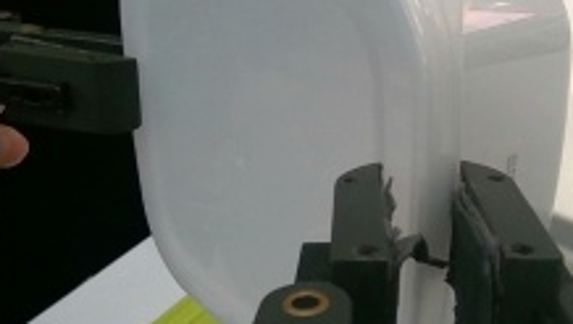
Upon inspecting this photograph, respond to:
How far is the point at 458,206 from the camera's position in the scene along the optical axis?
0.092 m

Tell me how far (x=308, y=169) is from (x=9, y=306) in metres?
1.266

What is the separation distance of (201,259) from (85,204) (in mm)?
1116

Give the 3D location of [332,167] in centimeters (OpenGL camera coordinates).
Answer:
(1.2, -0.1, -13.8)

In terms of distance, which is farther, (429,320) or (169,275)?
(169,275)

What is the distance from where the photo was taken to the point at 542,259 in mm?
69

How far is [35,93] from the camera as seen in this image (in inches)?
7.23

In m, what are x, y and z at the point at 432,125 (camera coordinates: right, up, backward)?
(0.027, 0.007, -0.101)

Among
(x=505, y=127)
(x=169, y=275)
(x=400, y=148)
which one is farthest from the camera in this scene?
(x=169, y=275)

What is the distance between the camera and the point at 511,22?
140mm

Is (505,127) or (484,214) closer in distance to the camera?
(484,214)

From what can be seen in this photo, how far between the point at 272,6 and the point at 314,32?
0.017 meters

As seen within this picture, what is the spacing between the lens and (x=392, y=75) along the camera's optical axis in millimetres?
105

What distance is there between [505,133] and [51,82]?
0.435 ft

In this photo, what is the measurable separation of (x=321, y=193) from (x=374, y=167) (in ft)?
0.125

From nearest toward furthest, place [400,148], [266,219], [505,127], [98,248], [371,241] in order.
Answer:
[371,241]
[400,148]
[505,127]
[266,219]
[98,248]

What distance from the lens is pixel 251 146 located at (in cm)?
16.7

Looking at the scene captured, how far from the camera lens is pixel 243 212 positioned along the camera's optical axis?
0.582 feet

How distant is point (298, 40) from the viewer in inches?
5.21

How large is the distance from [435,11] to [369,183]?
3.2cm

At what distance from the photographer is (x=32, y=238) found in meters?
1.210

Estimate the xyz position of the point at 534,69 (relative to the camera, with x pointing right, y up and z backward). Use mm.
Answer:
(68, 26, -150)

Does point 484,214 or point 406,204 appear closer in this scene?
point 484,214
